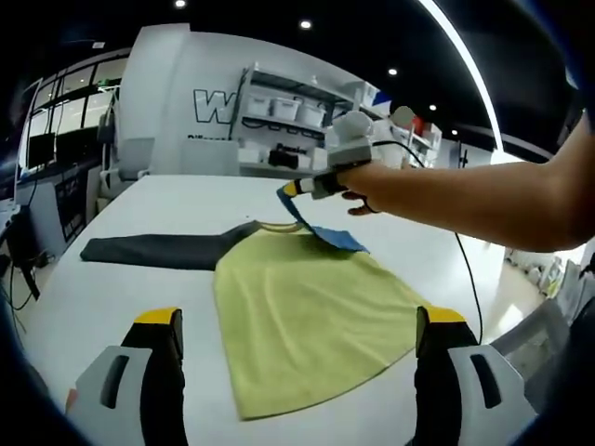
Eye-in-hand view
For the dark grey sleeve located at <158, 251> and the blue sleeve located at <329, 234>, whose distance to the camera is larger?
The blue sleeve is more distant.

Please determine whether the white table located at <140, 200> is closer to the camera than the point at <198, 170>.
yes

Taking the point at <468, 244> as the closer one, how much farther is the point at <260, 142>? Give it in centimetres.
Just about 183.4 cm.

